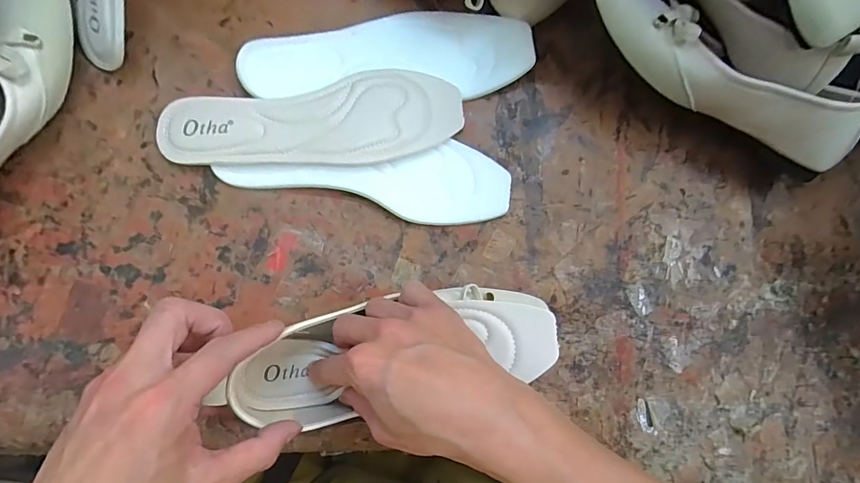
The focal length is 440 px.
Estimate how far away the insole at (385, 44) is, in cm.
37.3
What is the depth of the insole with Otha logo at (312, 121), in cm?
36.2
